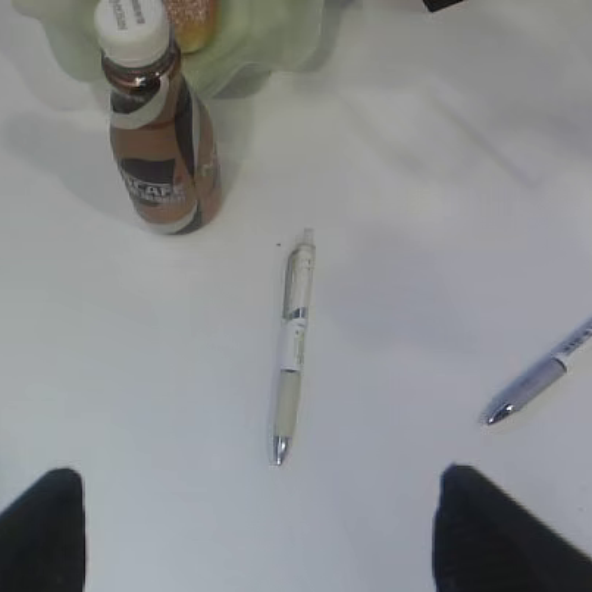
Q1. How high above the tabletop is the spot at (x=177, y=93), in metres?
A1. 0.120

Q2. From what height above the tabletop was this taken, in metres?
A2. 0.412

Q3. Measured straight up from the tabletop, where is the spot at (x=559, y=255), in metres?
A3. 0.000

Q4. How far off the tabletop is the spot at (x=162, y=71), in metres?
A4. 0.138

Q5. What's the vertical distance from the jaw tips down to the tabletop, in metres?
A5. 0.288

